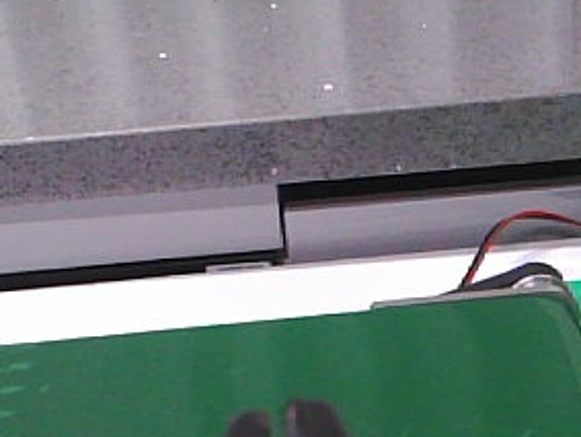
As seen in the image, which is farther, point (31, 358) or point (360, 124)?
point (360, 124)

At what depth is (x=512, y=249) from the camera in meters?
0.591

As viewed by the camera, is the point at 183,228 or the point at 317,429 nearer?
the point at 317,429

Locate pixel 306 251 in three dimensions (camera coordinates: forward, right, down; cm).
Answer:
(60.8, 1.0, 2.0)

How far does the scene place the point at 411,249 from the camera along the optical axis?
606 mm

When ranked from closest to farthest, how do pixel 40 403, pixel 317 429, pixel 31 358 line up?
pixel 317 429
pixel 40 403
pixel 31 358

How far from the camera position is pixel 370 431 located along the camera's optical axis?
33.4cm

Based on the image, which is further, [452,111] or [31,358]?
[452,111]

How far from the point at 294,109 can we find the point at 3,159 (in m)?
0.164

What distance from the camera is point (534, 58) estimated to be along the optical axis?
606 millimetres

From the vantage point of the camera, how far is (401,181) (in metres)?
0.594

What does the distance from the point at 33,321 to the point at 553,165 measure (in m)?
0.310

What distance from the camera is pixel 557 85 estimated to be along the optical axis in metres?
0.559

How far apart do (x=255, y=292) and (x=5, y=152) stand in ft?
0.524

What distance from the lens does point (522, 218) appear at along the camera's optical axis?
1.889 ft

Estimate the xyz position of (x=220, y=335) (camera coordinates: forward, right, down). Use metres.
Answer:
(0.399, -0.028, 0.046)

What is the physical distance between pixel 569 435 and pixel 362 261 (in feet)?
0.919

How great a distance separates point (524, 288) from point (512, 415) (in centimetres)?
8.5

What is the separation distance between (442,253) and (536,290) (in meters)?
0.191

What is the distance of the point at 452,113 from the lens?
0.548 metres

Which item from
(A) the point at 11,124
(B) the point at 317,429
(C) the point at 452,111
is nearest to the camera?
(B) the point at 317,429

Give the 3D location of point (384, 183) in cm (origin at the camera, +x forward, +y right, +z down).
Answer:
(59.6, 5.6, -2.1)

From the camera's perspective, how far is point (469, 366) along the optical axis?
36.3 cm
